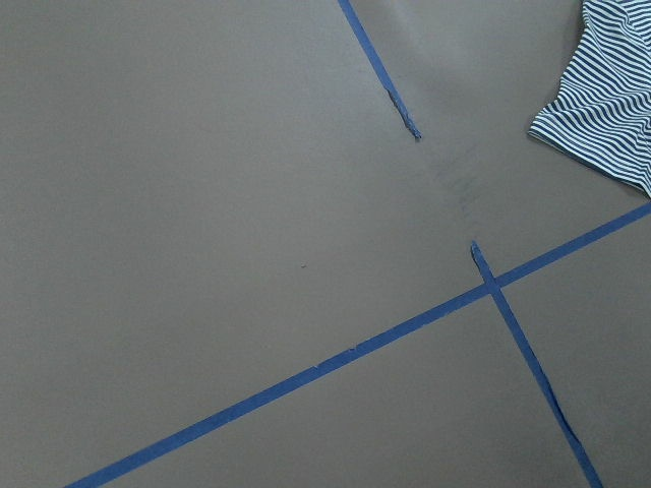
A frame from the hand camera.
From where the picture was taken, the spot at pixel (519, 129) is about 45.2 cm away.
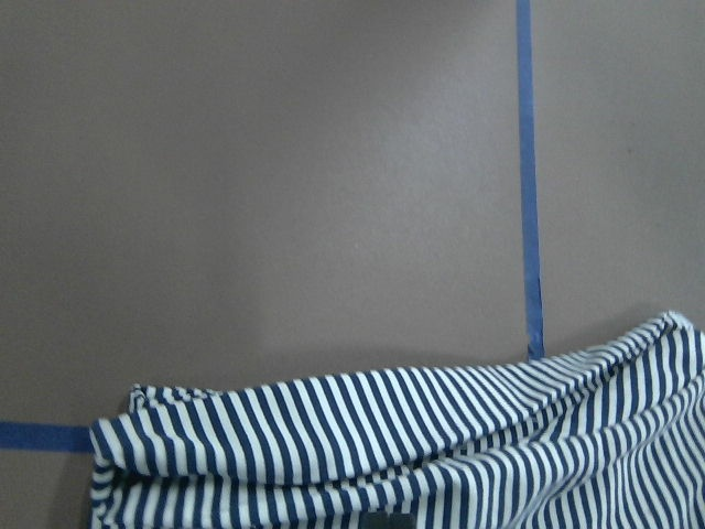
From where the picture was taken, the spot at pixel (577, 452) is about 23.5 cm away.
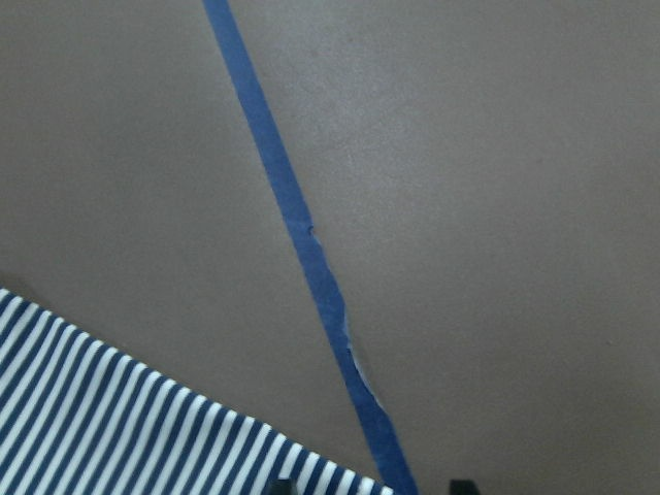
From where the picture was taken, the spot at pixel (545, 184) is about 17.3 cm away.
